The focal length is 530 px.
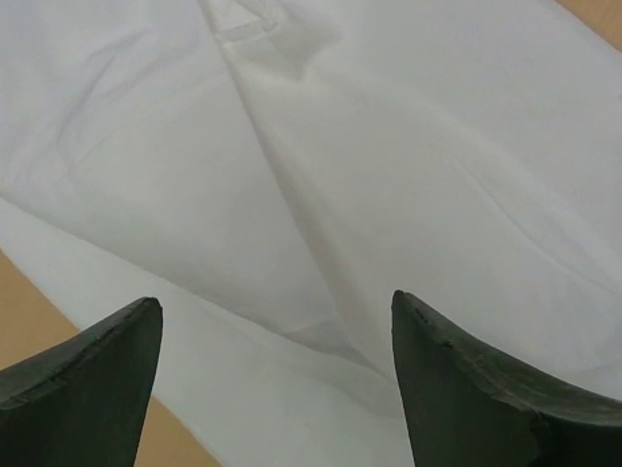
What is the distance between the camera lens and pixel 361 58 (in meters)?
0.23

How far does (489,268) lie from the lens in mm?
218

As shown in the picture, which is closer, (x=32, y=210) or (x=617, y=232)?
(x=617, y=232)

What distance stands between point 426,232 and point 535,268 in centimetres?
4.5

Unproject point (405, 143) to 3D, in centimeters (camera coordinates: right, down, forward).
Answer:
(4.0, -3.8, 22.6)

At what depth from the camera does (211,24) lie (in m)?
0.25

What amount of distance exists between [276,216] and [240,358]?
0.228 ft

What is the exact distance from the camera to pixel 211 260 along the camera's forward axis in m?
0.25

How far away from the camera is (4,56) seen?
28.5cm

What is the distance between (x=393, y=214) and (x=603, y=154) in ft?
0.28

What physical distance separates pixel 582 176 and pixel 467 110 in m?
0.05

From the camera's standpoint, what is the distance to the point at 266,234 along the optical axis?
0.24 meters

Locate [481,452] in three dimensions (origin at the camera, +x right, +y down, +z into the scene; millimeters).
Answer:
(26, 33, 80)

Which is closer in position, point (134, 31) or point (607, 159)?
point (607, 159)

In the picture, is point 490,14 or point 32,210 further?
point 32,210

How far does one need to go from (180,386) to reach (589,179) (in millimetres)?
205

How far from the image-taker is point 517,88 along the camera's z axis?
0.705ft

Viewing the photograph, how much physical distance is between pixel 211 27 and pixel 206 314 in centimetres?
13.7

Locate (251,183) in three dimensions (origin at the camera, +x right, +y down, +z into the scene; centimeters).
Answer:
(-2.8, -2.3, 24.5)

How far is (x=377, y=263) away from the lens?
230 mm

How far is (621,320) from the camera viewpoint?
0.21 meters
